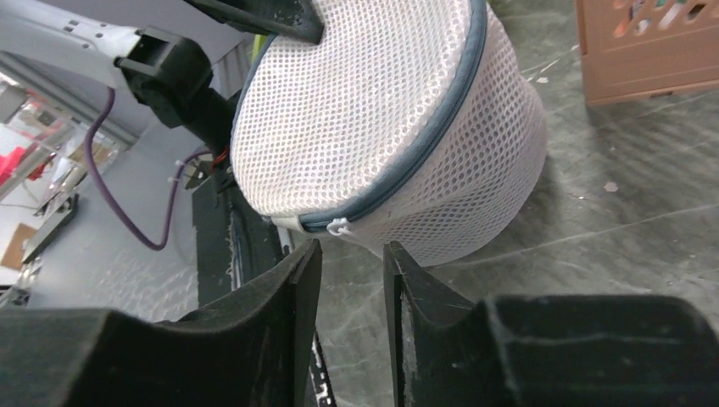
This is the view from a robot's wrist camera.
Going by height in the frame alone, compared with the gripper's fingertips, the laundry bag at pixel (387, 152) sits higher.
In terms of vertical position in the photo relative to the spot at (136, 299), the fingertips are further up.
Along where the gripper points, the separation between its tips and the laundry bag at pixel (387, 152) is 1.0 in.
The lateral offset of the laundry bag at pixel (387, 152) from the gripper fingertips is 0.6 in right.
